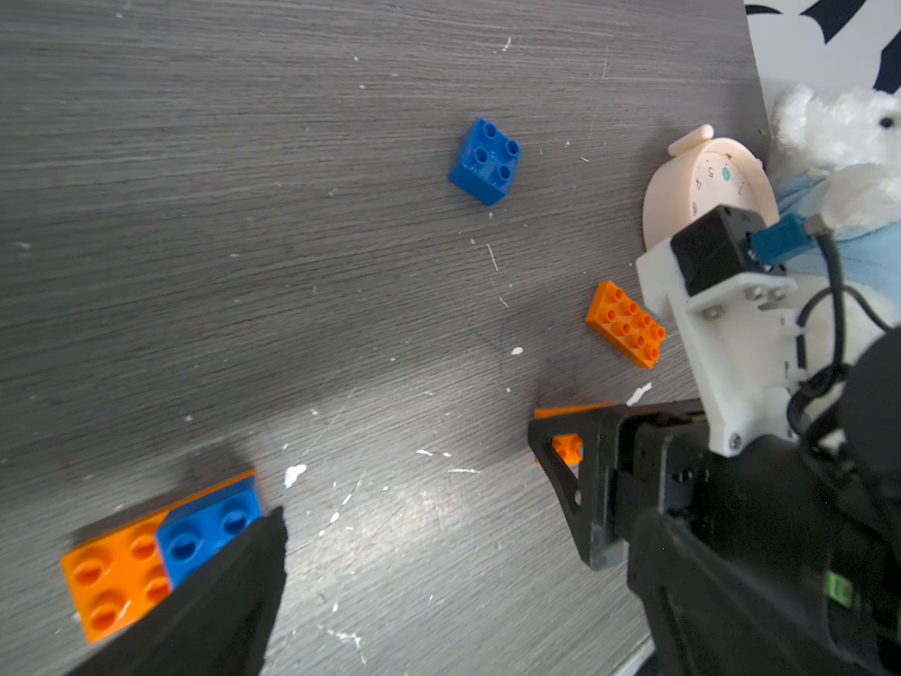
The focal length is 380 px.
### If you stood opposite the camera facing the lens, which side is the orange brick at (x=619, y=320) on, left or right?
Left.

### Suppose a toy car drives from the orange brick at (x=619, y=320) straight to the photo's right side. Does it have to cross the middle of the photo?
No.

